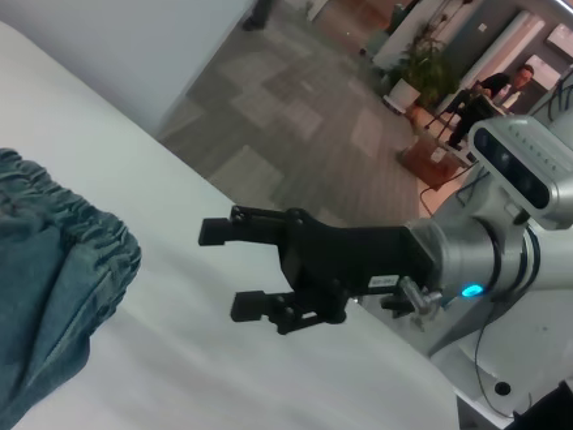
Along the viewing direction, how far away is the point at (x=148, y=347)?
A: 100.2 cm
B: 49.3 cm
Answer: B
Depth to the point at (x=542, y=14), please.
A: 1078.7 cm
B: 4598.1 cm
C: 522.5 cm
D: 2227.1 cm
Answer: C
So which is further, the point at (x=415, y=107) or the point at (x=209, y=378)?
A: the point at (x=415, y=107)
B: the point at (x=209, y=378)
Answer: A
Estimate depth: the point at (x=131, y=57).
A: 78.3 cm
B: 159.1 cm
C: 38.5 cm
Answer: A
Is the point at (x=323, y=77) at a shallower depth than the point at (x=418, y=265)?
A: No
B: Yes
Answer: A
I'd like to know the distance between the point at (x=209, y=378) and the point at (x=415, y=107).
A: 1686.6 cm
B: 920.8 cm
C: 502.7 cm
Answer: C
